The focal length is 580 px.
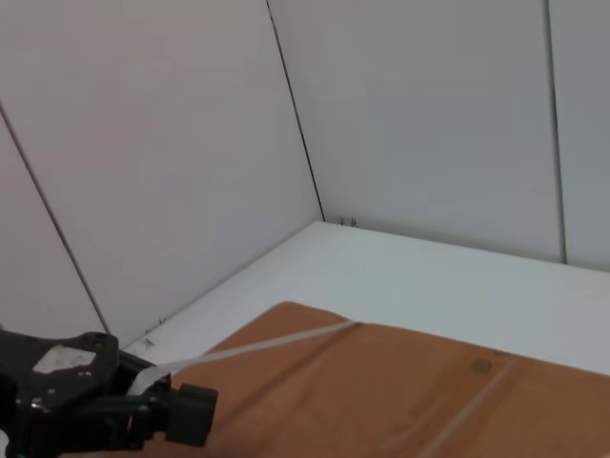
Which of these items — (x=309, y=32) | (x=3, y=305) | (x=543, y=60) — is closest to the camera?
(x=543, y=60)

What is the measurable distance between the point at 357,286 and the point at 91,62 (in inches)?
17.19

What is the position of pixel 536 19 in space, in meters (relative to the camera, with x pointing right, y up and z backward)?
(0.223, 0.209, -0.579)

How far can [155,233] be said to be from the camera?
2.688ft

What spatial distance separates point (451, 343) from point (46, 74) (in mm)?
543

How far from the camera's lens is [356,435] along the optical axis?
515 millimetres

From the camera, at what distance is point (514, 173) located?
2.256 feet

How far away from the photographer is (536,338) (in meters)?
0.591

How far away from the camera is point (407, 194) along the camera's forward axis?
84.1 cm

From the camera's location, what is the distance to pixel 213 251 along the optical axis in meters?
0.895

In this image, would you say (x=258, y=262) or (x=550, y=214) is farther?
(x=258, y=262)

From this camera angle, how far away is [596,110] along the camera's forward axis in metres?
0.577

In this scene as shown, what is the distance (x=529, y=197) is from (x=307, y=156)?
0.399 meters

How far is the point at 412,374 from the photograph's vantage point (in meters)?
0.567

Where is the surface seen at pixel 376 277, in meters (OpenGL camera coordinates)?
(0.090, -0.064, -0.790)

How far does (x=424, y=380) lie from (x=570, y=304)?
193 mm

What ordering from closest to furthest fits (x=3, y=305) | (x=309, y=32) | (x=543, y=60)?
(x=543, y=60), (x=3, y=305), (x=309, y=32)

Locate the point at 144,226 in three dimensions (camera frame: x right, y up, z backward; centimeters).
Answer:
(-23.2, 0.5, -80.5)

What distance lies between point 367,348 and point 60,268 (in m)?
0.406

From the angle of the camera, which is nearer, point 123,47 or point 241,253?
point 123,47

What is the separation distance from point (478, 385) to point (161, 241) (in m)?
0.490

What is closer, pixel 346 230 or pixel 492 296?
pixel 492 296

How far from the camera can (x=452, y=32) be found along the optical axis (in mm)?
657
